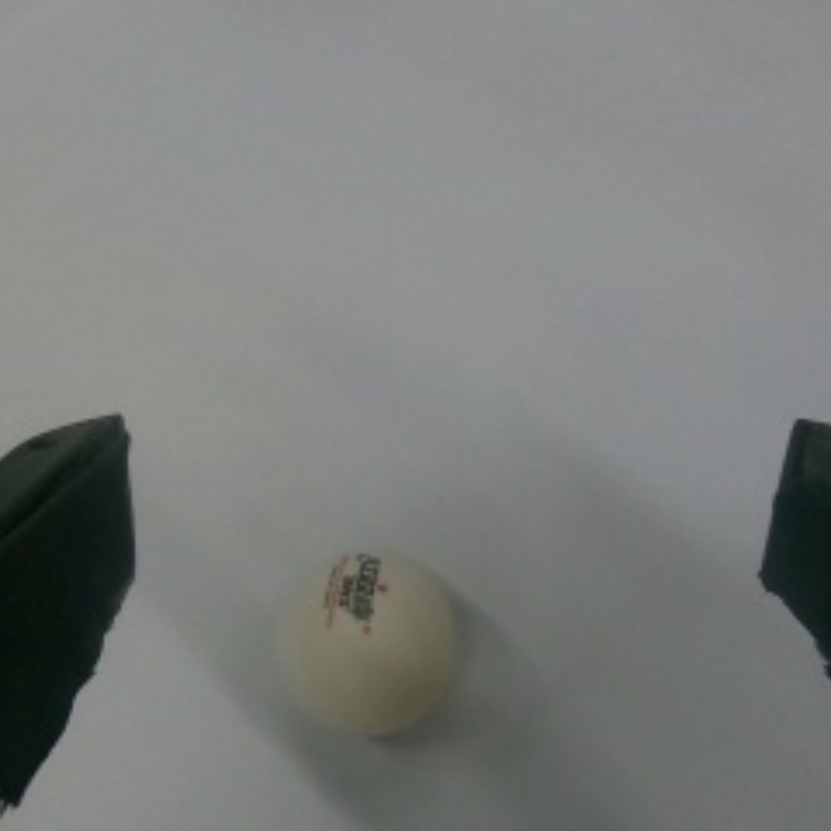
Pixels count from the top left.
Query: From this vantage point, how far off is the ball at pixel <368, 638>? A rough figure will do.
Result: It's about 0.15 m away.
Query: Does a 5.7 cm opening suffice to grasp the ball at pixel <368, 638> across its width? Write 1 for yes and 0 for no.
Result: 1
